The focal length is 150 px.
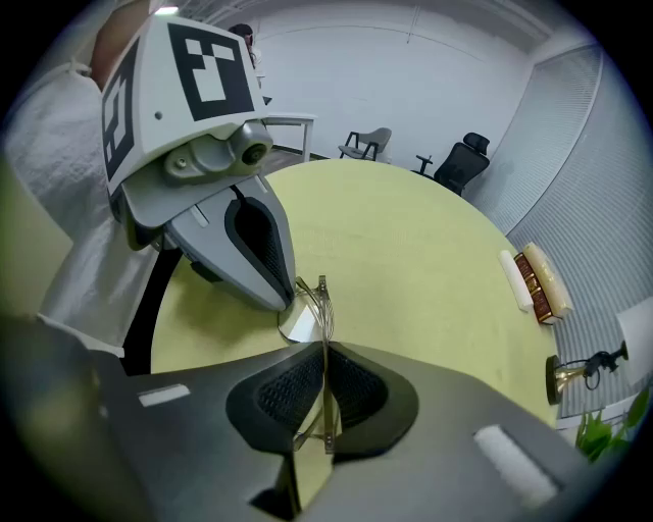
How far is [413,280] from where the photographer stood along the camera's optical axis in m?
0.191

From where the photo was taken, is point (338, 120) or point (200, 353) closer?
point (200, 353)

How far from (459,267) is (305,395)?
0.303 m

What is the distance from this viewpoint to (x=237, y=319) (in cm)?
13.0

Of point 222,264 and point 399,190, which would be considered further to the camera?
point 399,190

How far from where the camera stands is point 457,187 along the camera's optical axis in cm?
116.3

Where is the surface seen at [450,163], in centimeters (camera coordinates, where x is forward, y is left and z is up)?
(128.3, -139.9, 113.2)

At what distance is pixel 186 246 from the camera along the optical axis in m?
0.063

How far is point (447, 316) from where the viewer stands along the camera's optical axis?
0.166 meters

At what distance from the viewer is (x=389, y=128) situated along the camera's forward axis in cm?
134.6

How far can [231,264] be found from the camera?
8.3 centimetres

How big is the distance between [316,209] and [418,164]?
2.177 meters

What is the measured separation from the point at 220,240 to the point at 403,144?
233.8 cm

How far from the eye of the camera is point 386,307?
162mm

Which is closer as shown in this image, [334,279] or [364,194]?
[334,279]

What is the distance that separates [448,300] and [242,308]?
0.259m

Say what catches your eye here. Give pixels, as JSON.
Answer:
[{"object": "glasses", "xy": [305, 314]}]

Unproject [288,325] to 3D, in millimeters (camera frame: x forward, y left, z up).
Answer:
(136, 37, -59)
